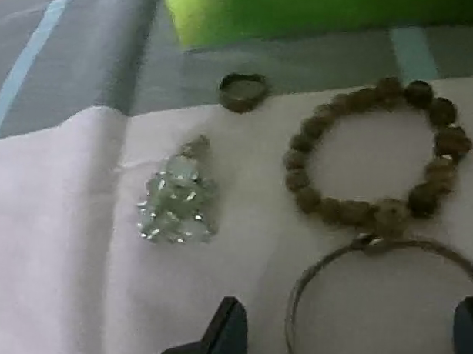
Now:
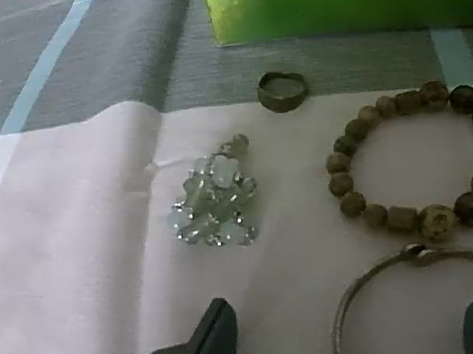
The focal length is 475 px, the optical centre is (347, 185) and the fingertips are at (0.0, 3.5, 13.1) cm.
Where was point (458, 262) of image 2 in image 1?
[410, 252]
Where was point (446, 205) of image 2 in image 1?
[399, 198]
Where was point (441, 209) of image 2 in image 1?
[394, 203]
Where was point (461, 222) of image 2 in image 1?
[414, 214]
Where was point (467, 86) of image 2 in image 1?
[422, 81]
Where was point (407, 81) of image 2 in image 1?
[365, 78]
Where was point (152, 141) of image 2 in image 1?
[119, 144]
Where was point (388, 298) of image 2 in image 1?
[340, 288]
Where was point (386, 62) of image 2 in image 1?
[345, 61]
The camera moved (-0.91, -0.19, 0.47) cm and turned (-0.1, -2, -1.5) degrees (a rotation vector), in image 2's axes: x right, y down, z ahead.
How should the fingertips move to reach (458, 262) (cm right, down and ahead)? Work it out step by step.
Same point in image 1: (410, 252)
Lens distortion: small
With the camera's turn undone = (410, 252) rotated by (0.1, 2, 1.5) degrees = (425, 253)
Parallax in x = 425 - 458 = -33 px
Pixels from centre = 425 - 347 = 78 px
Depth = (focal length * move right - pixels from centre * move ahead) / parallax = (475 * (-0.91) - 78 * 0.47) / (-33) = (-432.25 - 36.66) / (-33) = -468.91 / (-33) = 14.2 cm
Right of the camera = (x - centre x) * depth / focal length = (458 - 347) * 14.2 / 475 = 3.3 cm
Down from the camera = (y - centre y) * depth / focal length = (262 - 185) * 14.2 / 475 = 2.3 cm
Offset = (right, down, depth) - fingertips = (3.3, 2.3, 14.2) - (0.0, 3.5, 13.1) = (3.3, -1.2, 1.1) cm
Would the fingertips close on that exact spot? maybe
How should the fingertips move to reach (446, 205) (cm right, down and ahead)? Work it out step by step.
Same point in image 1: (399, 198)
Lens distortion: small
With the camera's turn undone = (399, 198) rotated by (0.1, 2, 1.5) degrees = (415, 199)
Parallax in x = 415 - 446 = -31 px
Pixels from centre = 415 - 347 = 68 px
Depth = (focal length * move right - pixels from centre * move ahead) / parallax = (475 * (-0.91) - 68 * 0.47) / (-31) = (-432.25 - 31.96) / (-31) = -464.21 / (-31) = 15.0 cm
Right of the camera = (x - centre x) * depth / focal length = (446 - 347) * 15.0 / 475 = 3.1 cm
Down from the camera = (y - centre y) * depth / focal length = (205 - 185) * 15.0 / 475 = 0.6 cm
Offset = (right, down, depth) - fingertips = (3.1, 0.6, 15.0) - (0.0, 3.5, 13.1) = (3.1, -2.9, 1.9) cm
Would the fingertips close on that exact spot? no
